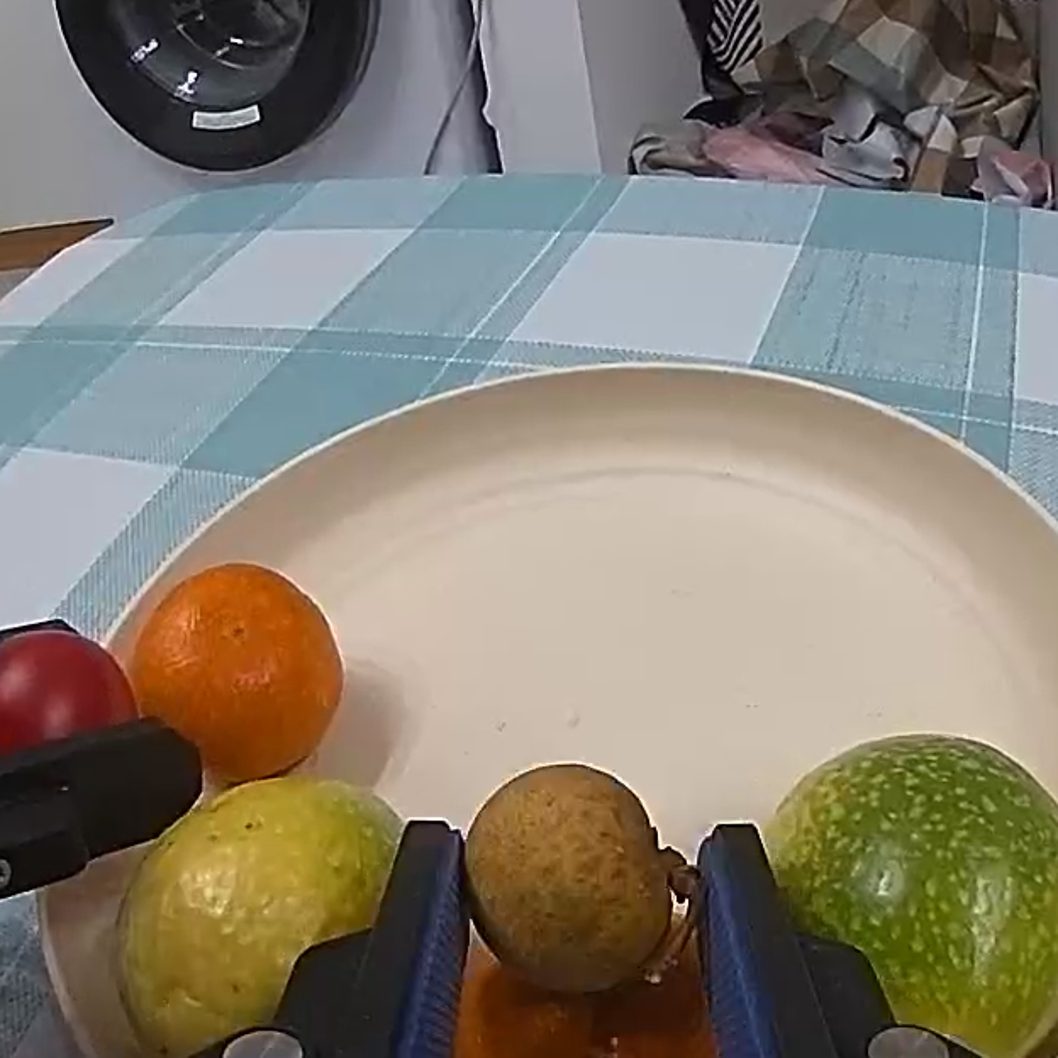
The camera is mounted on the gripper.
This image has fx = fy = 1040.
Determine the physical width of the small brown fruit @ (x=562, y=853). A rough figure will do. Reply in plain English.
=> Around 2 cm, I'd say.
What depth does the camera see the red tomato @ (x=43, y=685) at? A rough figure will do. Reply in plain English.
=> About 15 cm.
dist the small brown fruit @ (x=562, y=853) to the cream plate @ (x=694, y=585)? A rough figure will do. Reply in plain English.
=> The distance is about 12 cm.
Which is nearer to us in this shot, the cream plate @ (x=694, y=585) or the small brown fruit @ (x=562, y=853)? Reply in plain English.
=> Looks like the small brown fruit.
